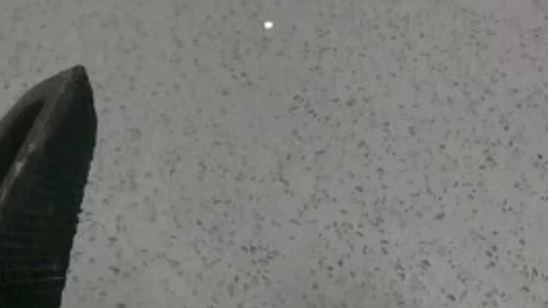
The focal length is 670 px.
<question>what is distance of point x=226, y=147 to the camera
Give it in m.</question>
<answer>Estimated at 0.35 metres.</answer>
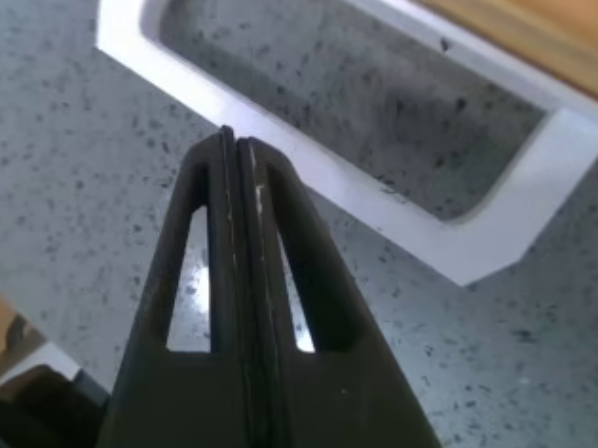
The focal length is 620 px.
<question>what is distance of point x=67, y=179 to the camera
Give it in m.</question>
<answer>Estimated at 0.23 metres.</answer>
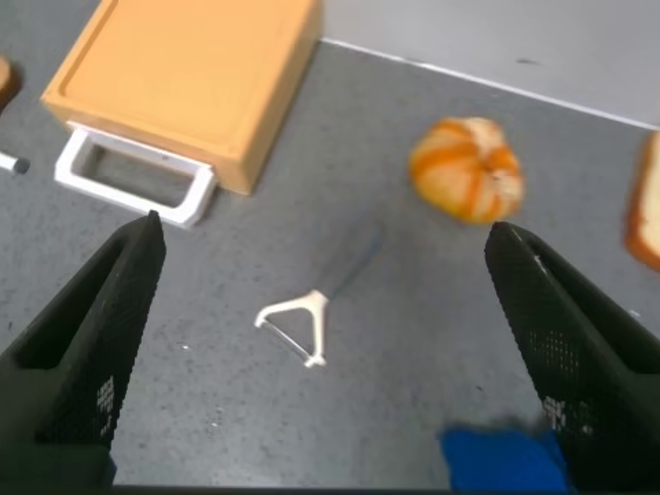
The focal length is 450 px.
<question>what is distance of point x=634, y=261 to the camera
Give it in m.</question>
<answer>Estimated at 0.43 metres.</answer>
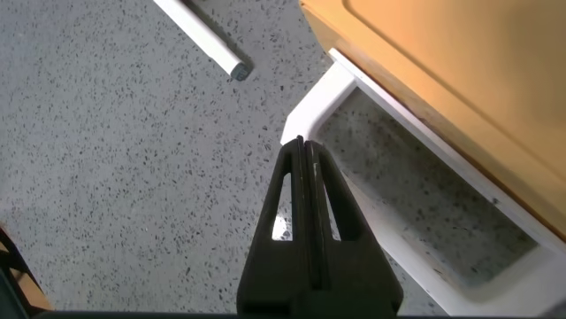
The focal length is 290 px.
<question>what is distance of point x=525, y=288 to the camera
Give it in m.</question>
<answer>Estimated at 0.12 metres.</answer>
